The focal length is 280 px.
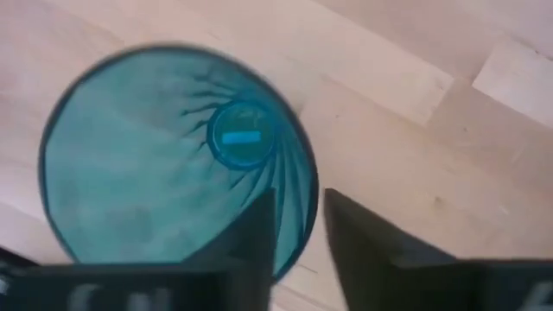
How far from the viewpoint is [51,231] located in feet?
0.886

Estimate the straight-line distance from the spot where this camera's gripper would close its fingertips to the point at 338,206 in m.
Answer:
0.025

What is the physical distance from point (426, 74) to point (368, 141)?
7.3 centimetres

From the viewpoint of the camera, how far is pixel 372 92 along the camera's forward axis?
0.238m

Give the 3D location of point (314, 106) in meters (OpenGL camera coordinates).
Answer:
(0.032, 0.043, -0.242)

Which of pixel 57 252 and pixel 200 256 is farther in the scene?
pixel 57 252

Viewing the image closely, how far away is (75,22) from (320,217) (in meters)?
0.274

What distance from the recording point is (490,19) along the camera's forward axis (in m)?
0.225

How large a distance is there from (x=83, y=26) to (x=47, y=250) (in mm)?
217

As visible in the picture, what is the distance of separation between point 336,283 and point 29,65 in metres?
0.343

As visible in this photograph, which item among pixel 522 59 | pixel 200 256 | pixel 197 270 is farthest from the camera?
pixel 522 59

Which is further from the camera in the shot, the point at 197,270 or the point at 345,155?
the point at 345,155

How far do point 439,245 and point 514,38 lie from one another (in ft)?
0.618

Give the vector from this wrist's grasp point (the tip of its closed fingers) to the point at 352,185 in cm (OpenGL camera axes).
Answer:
(5.7, -0.7, -14.3)

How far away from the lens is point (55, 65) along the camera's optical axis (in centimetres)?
24.3

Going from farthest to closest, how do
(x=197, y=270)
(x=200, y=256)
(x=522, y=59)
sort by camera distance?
1. (x=522, y=59)
2. (x=200, y=256)
3. (x=197, y=270)

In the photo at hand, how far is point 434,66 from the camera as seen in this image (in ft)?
0.766

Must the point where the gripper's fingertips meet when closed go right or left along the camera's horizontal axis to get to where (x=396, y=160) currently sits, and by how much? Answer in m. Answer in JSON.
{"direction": "right", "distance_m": 0.095}

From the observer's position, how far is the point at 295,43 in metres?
0.234

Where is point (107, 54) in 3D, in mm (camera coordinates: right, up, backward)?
(-146, 88, -240)

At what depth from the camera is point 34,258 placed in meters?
0.276

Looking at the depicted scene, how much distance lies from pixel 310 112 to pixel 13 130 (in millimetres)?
272

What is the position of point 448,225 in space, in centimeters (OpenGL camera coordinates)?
(15.9, -6.3, -25.6)

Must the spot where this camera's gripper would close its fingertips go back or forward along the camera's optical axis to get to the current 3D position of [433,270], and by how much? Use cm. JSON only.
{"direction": "back", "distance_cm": 6.4}

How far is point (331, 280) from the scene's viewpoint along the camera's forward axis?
26.9 cm

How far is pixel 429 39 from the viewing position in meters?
0.230
